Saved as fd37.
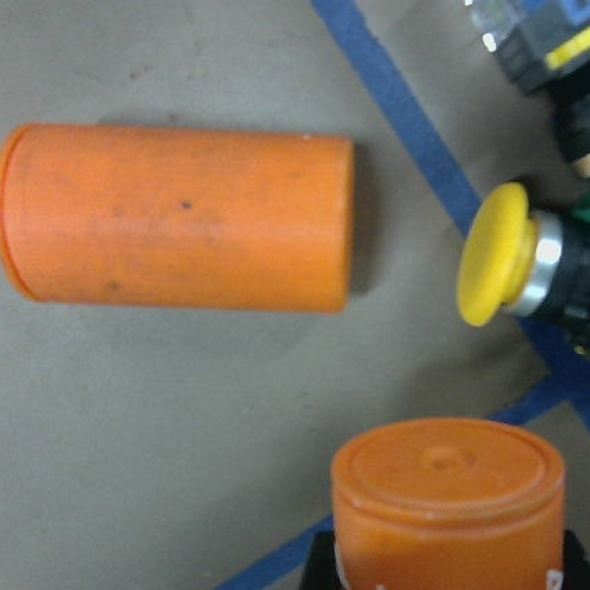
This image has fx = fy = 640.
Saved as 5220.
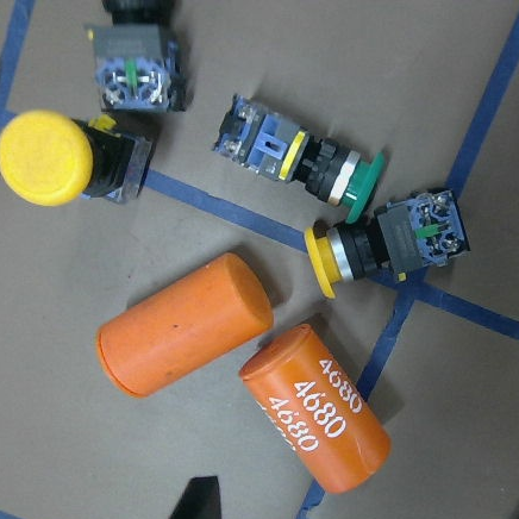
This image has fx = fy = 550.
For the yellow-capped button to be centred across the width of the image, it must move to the right.
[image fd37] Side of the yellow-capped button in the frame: right.
